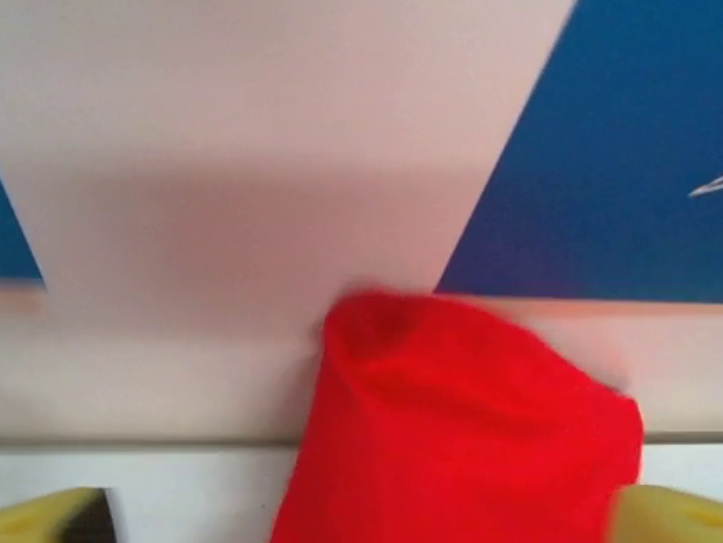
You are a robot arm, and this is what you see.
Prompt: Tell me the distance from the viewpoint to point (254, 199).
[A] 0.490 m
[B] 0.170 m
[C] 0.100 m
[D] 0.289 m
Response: [B] 0.170 m

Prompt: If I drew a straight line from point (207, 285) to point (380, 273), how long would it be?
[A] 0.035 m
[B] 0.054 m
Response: [B] 0.054 m

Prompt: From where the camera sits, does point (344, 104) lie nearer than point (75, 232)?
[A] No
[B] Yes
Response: [B] Yes

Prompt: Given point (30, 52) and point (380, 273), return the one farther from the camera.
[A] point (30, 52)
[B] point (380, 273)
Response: [B] point (380, 273)

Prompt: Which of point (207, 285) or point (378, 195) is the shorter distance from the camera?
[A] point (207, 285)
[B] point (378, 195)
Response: [B] point (378, 195)

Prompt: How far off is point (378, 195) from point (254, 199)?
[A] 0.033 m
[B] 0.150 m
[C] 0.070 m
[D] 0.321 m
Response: [A] 0.033 m

